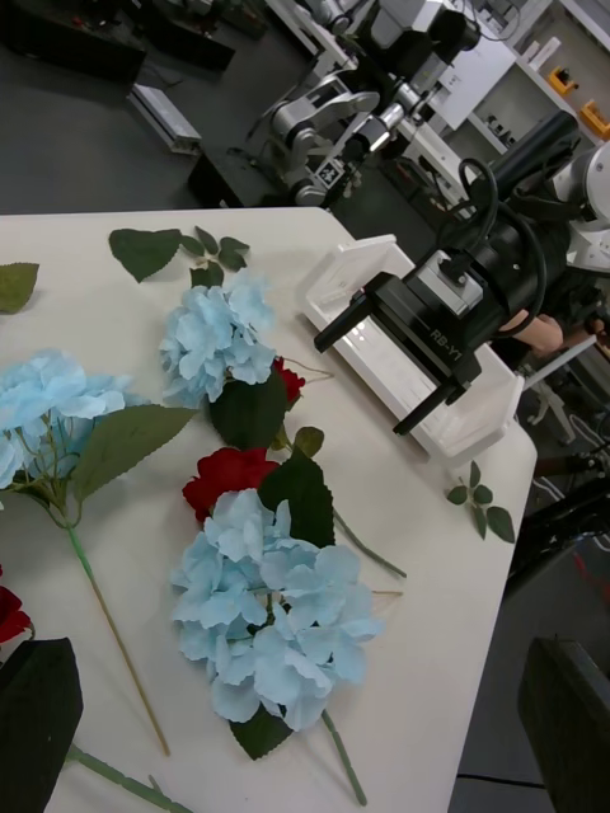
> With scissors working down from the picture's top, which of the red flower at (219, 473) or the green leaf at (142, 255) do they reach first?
The green leaf
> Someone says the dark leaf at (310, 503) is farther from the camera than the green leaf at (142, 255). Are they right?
No
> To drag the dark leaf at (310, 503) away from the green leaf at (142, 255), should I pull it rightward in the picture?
Yes
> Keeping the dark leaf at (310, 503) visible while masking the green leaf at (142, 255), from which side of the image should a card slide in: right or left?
Left
